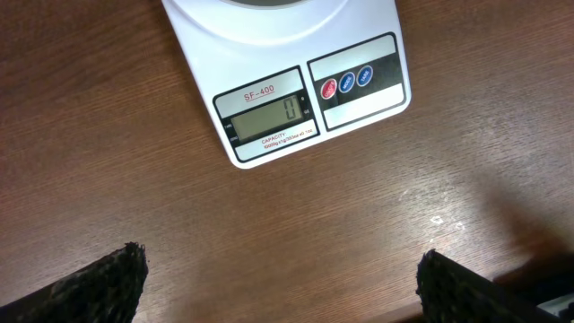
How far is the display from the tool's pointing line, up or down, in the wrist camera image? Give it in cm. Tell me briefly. Roughly 0.8cm up.
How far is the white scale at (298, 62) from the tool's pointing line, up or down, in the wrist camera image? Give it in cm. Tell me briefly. Roughly 4.4cm up.
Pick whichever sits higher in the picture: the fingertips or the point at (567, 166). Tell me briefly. In the picture, the point at (567, 166) appears higher than the fingertips.
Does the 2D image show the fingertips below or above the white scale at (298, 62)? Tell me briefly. In the 2D image, the fingertips are below the white scale at (298, 62).
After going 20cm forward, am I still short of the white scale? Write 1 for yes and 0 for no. 0
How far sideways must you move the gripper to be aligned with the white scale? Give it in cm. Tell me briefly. For the white scale: 0.8cm right.
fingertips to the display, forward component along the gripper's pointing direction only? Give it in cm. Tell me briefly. 14.4cm ahead.
